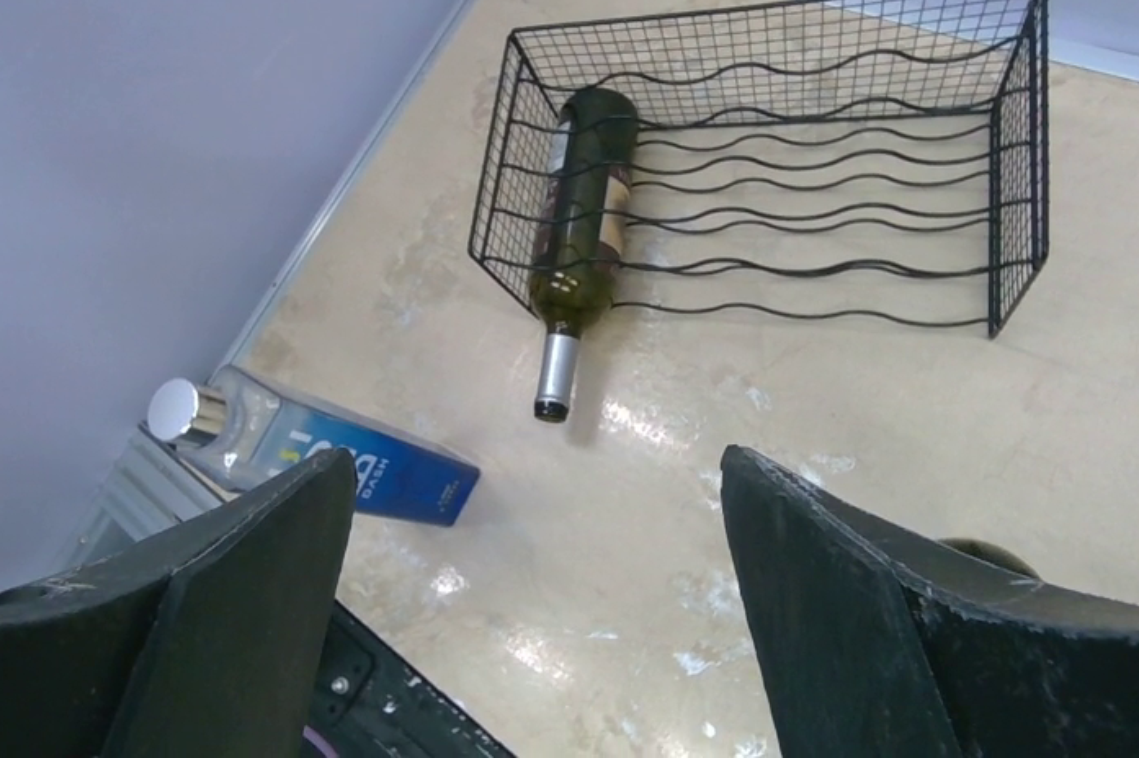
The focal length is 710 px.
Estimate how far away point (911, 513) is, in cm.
51.6
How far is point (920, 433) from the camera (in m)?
0.528
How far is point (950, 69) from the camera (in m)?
0.592
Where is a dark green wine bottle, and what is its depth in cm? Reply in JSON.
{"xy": [595, 136], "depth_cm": 60.4}
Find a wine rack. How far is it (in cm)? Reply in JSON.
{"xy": [840, 162], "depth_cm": 60.2}
